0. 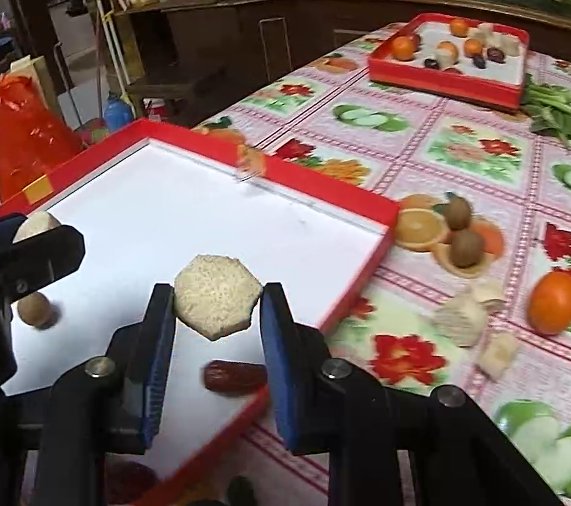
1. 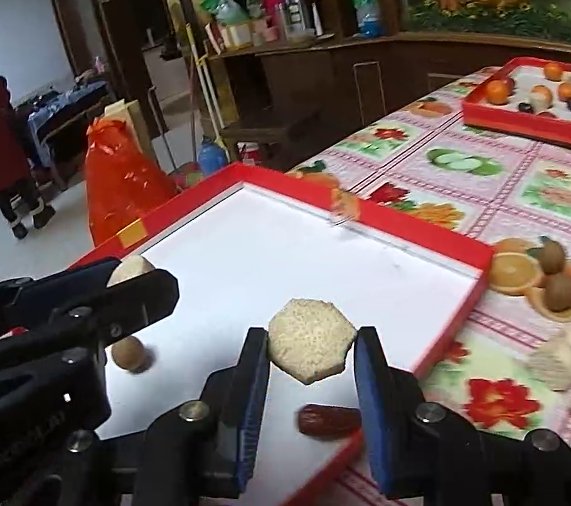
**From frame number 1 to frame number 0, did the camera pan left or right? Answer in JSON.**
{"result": "right"}

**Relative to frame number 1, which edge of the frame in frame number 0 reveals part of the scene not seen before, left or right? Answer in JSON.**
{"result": "right"}

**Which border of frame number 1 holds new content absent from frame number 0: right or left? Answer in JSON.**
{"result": "left"}

